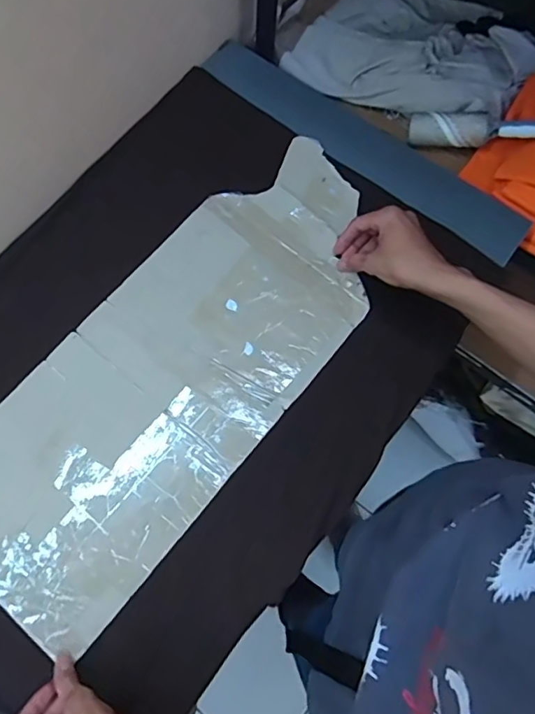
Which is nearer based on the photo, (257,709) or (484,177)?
(484,177)

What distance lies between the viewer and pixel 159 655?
2.108 ft

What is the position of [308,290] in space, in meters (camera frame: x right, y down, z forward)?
(0.049, -0.084, 0.674)

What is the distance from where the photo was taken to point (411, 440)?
153.1 cm

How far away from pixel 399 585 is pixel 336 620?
14.5 centimetres

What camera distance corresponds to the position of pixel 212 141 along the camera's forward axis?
748mm

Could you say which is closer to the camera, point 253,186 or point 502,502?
point 502,502

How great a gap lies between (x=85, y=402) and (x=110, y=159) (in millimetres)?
360

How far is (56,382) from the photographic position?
0.625m

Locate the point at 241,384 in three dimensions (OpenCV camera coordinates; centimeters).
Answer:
(-3.2, 3.0, 64.2)

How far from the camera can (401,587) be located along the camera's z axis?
46.5 cm

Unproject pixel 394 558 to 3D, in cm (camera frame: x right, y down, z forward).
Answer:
(11.5, 18.4, 53.2)

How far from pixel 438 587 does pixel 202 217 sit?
0.490 m

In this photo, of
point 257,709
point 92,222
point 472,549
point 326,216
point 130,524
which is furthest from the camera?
point 257,709

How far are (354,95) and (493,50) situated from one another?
0.751ft

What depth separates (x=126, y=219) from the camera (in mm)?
793

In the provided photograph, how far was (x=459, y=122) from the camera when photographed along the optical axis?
0.762 m

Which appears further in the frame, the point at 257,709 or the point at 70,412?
the point at 257,709

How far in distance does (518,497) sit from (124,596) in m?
0.388

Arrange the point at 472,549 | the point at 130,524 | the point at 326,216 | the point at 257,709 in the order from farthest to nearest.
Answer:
the point at 257,709
the point at 326,216
the point at 130,524
the point at 472,549

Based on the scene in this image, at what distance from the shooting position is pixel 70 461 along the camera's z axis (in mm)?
603

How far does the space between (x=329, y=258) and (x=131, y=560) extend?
0.417 m

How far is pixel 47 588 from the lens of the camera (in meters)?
0.567
